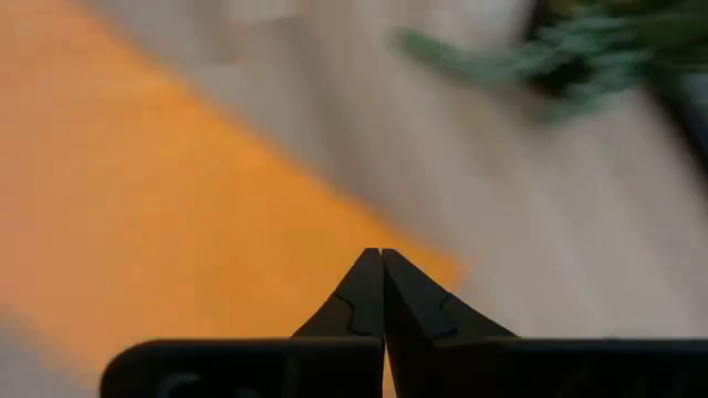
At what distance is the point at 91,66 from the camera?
210 mm

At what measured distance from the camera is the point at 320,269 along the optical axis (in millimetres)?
205

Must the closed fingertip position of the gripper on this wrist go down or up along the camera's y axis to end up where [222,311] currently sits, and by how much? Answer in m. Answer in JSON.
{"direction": "down", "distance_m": 0.040}

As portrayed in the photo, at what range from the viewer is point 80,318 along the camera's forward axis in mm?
176

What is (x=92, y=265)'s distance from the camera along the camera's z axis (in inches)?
7.22

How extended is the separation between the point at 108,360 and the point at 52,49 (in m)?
0.18

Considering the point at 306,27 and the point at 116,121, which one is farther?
the point at 306,27

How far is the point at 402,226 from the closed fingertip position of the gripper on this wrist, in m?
0.11

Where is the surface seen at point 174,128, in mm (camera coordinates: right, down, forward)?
(-104, -42, 210)

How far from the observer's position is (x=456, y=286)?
218mm

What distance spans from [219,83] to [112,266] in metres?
0.12

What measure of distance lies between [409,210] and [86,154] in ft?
0.61

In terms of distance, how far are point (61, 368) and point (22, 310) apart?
0.113ft

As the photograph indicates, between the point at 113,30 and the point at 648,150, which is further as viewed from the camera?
the point at 648,150

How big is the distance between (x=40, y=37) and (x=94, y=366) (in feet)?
0.62

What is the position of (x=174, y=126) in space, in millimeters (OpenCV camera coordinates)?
(-104, -44, 210)

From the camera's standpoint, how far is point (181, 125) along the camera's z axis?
21.1cm

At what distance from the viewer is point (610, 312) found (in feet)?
0.77

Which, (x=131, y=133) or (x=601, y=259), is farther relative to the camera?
(x=601, y=259)

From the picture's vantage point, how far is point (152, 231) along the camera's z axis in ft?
0.63

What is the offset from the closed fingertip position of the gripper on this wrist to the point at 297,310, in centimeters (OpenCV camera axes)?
(-4.1, 4.1, 8.8)

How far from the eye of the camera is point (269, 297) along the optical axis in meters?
0.20

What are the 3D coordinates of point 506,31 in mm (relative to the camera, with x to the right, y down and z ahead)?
(121, -133, 281)

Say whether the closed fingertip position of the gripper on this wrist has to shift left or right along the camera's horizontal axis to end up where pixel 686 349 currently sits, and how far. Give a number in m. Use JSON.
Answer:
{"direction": "right", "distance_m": 0.023}

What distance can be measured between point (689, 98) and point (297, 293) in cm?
33.6
